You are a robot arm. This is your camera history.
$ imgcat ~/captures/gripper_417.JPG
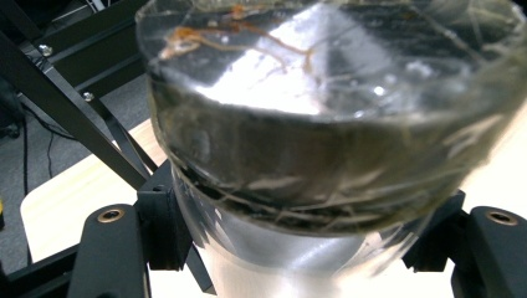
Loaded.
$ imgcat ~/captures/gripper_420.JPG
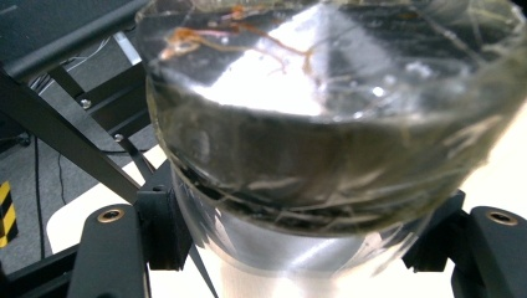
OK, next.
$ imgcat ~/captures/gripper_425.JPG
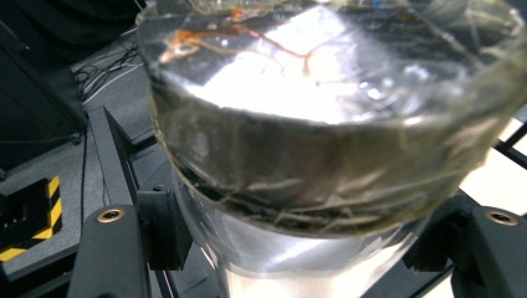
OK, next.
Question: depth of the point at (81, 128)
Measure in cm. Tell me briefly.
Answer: Approximately 147.2 centimeters.

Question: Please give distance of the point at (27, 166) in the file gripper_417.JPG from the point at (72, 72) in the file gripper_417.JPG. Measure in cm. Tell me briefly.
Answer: approx 130.3 centimeters

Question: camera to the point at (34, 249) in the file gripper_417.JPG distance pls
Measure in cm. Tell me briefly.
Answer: Approximately 35.9 centimeters.

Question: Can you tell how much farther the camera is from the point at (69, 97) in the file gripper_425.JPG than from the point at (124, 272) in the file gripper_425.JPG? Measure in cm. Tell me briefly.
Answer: The gap is 139.9 centimeters.

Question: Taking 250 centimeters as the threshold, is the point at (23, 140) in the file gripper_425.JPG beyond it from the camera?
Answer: No

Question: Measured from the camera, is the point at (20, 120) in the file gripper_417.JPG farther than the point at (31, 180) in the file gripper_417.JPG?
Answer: Yes

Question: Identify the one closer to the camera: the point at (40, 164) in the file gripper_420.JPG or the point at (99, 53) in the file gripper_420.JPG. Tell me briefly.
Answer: Closer: the point at (40, 164) in the file gripper_420.JPG

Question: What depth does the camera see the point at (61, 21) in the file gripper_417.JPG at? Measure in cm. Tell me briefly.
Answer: The camera is 179.1 centimeters from the point at (61, 21) in the file gripper_417.JPG.

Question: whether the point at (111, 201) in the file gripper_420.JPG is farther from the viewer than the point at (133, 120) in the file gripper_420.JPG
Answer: Yes

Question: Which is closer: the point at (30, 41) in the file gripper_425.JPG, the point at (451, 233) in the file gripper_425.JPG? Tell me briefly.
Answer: Pretty sure it's the point at (451, 233) in the file gripper_425.JPG.

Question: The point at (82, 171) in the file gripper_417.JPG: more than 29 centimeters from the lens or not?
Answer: Yes

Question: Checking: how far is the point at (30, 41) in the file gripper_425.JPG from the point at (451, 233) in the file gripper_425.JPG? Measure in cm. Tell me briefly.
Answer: Around 185.3 centimeters.

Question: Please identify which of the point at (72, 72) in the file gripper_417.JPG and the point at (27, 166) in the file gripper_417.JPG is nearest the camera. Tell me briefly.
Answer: Pretty sure it's the point at (72, 72) in the file gripper_417.JPG.

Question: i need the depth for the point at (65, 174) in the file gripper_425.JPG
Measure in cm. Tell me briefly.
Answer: I'd estimate 133.8 centimeters.

